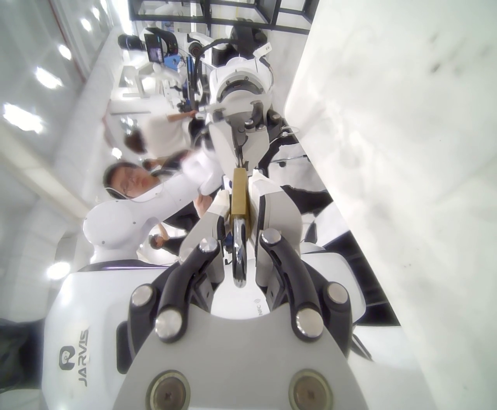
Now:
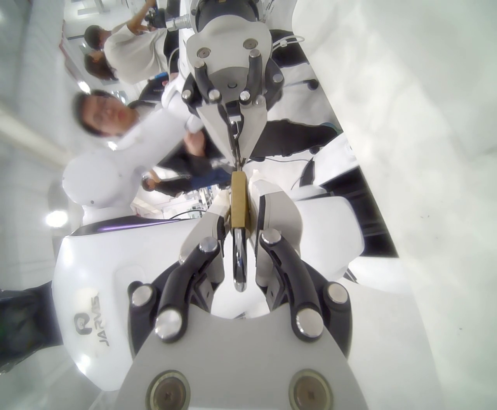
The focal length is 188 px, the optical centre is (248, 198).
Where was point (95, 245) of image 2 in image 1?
[97, 282]
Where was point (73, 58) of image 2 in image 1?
[112, 130]
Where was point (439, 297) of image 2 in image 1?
[438, 353]
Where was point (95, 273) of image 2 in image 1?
[91, 307]
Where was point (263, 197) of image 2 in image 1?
moved
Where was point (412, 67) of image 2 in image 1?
[370, 140]
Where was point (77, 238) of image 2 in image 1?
[82, 273]
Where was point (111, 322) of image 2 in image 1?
[94, 360]
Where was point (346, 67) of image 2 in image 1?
[324, 143]
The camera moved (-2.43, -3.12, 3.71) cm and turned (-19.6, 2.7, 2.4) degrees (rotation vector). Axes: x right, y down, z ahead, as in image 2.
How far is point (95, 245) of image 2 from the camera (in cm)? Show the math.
In image 1: (97, 282)
Lens distortion: too large to triangulate
Depth by eye ≈ 29.1 cm
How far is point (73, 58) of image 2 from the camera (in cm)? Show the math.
In image 1: (112, 130)
Lens distortion: too large to triangulate
Depth by eye ≈ 358.4 cm
